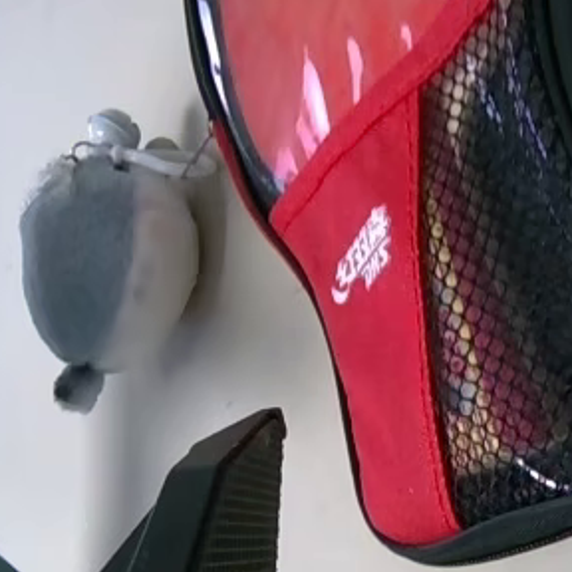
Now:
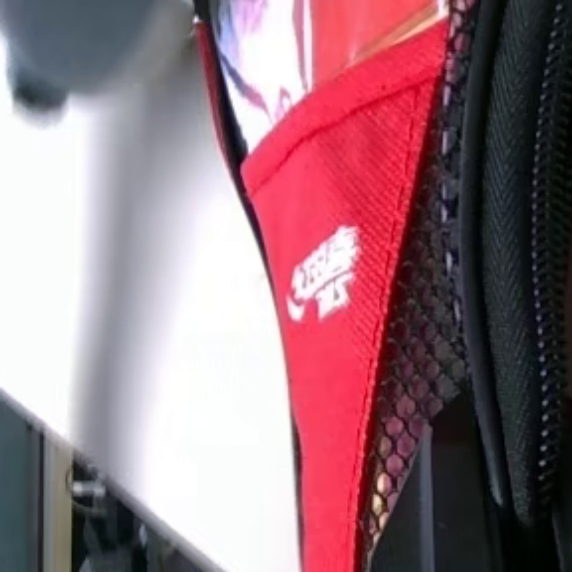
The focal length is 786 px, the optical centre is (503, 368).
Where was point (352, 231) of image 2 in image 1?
[382, 208]
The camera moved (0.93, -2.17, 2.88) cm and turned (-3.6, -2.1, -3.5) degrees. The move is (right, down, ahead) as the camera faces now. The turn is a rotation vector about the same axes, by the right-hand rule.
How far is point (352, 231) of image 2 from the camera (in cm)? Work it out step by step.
In image 1: (382, 208)
Lens distortion: small
With the camera's turn undone = (382, 208) rotated by (3.6, 2.1, 3.5) degrees = (421, 150)
Disparity in y = 150 − 231 = -81 px
Pixels from centre = 150 − 368 = -218 px
Depth = (focal length × move down − pixels from centre × move ahead) / disparity = (786 × (-2.17) − (-218) × 2.88) / (-81) = (-1705.62 − (-627.84)) / (-81) = -1077.78 / (-81) = 13.3 cm
